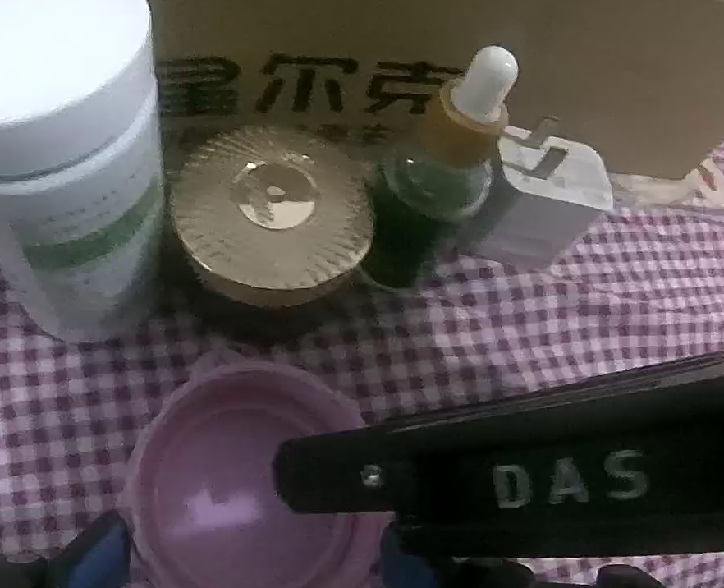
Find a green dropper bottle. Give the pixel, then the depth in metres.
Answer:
(451, 173), 0.161 metres

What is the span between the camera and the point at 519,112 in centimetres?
21.8

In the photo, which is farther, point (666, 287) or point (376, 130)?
point (666, 287)

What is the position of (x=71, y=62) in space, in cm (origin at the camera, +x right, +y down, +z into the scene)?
(-5.0, -4.4, 9.7)

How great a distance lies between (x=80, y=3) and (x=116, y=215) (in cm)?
4.8

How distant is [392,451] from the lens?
106 mm

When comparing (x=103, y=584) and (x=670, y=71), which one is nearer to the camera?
(x=103, y=584)

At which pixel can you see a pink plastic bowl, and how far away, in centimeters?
(221, 512), 14.3 centimeters

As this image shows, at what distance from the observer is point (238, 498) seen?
14.6 cm

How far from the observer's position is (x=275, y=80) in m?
0.182

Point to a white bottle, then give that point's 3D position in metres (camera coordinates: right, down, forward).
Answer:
(49, 158), at (-0.056, -0.027, 0.101)

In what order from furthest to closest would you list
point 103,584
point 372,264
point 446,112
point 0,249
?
point 372,264
point 446,112
point 0,249
point 103,584

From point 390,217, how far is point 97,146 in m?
0.091

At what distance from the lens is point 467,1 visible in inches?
6.46

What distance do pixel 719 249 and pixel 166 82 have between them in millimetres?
258

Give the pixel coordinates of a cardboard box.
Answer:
[419,11]

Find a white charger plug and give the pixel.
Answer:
(541,198)

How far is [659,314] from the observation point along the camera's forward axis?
0.778 ft

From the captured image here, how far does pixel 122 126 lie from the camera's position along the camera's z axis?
0.110 m

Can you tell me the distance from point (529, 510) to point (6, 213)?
11.1cm

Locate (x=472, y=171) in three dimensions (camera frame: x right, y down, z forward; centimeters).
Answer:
(3.0, -3.3, 16.2)

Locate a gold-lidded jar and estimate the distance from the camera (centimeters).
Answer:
(272, 207), 16.6 centimeters

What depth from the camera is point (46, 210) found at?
0.369 feet
